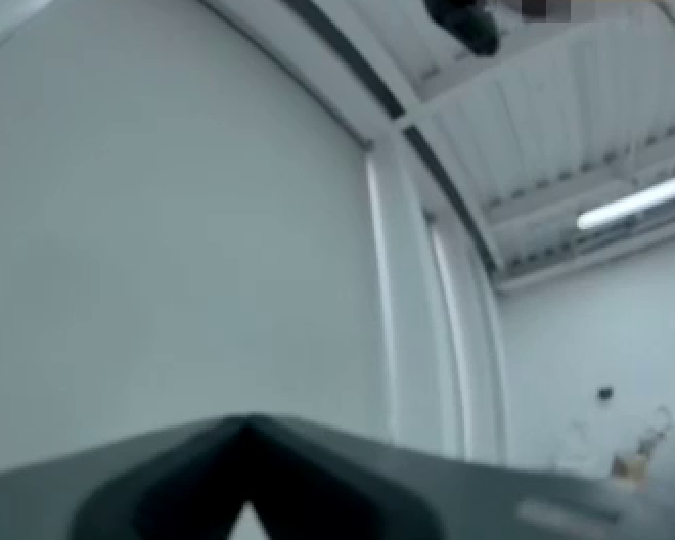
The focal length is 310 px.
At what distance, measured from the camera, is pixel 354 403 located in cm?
95.7

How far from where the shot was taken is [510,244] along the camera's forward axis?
366.5cm

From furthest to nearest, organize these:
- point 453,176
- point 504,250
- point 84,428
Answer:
point 504,250 > point 453,176 > point 84,428

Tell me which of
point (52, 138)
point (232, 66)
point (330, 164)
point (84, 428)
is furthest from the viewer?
point (330, 164)

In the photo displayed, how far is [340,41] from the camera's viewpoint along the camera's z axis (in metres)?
1.40

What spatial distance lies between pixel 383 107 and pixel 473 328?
1502 mm

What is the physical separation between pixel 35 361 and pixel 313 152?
3.775ft

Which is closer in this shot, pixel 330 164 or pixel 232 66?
pixel 232 66

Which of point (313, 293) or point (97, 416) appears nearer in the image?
point (97, 416)

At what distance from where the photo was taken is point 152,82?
0.58m

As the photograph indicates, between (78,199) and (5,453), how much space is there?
0.41 meters

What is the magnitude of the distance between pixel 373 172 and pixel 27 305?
1.63 meters

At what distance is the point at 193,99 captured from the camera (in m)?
0.69

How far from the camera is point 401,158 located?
1.69 metres

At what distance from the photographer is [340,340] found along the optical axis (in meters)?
0.97

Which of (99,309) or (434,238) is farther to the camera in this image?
(434,238)

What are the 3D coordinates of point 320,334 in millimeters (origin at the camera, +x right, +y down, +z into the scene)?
(-46, 185, 887)

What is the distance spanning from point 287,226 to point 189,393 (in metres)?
0.55

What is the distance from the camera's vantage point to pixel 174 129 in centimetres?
61.2

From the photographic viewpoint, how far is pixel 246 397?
0.59 m

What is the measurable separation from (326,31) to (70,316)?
1.64 m

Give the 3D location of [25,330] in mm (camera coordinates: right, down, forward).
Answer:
(-411, 89, 274)

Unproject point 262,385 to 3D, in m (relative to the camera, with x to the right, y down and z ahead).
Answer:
(-0.154, 0.257, 0.645)
